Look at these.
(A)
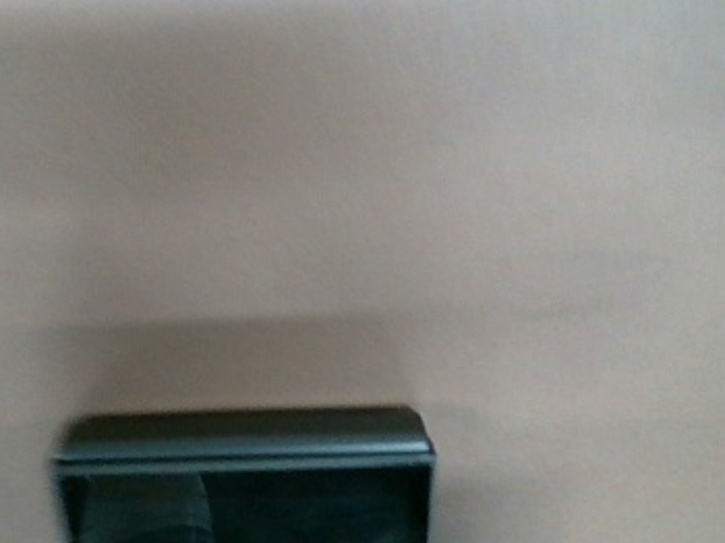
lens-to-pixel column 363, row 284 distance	15.0 cm
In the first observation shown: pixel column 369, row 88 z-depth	14.0 cm
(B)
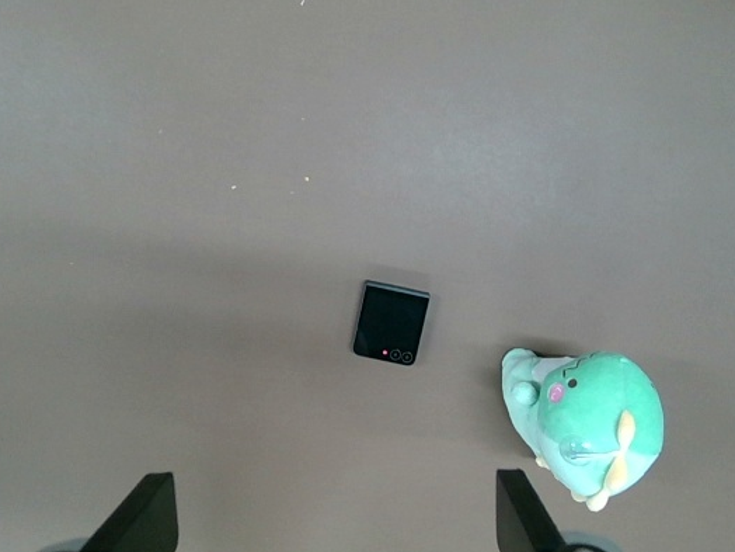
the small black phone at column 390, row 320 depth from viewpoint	59.1 cm
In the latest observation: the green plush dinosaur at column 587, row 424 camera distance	43.5 cm
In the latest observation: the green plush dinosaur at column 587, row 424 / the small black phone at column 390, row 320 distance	23.0 cm
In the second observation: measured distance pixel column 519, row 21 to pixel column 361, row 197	24.3 cm
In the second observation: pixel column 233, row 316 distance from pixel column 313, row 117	23.6 cm
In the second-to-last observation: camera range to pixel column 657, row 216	15.3 cm
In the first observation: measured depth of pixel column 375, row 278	15.0 cm
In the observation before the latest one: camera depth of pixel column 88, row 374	15.0 cm
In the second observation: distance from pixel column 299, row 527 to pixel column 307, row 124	46.5 cm
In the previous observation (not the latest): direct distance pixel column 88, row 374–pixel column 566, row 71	10.2 cm
